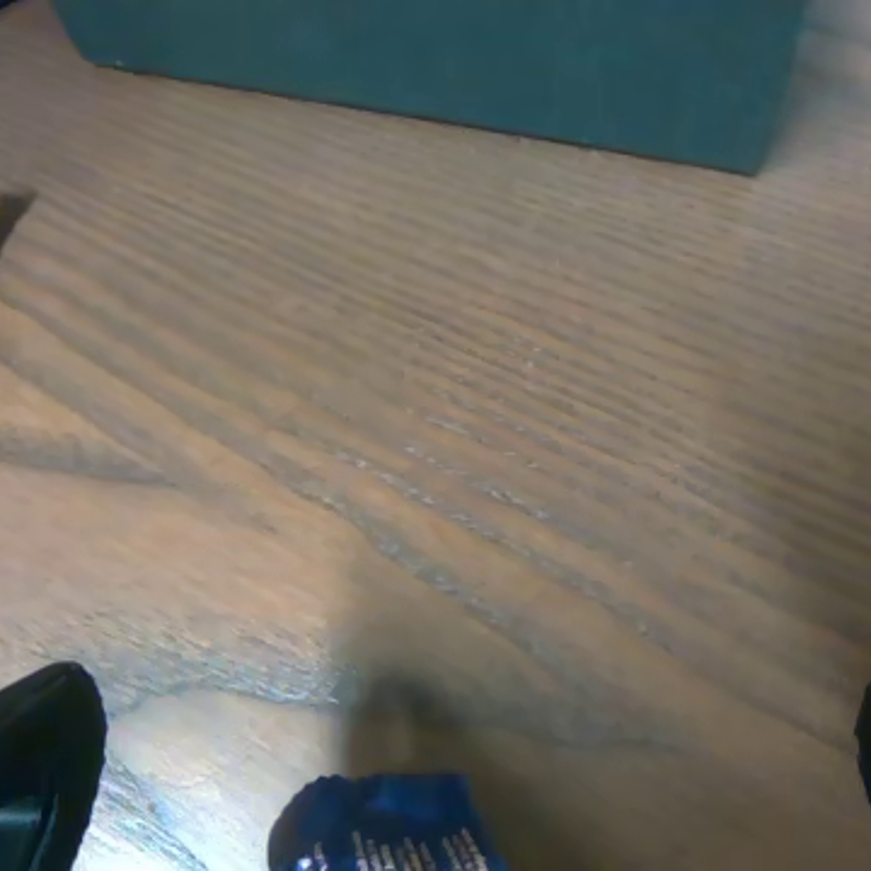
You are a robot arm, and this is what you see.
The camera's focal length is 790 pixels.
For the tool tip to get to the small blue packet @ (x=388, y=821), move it 0.5 inches left, 1.3 inches down and 0.5 inches forward.
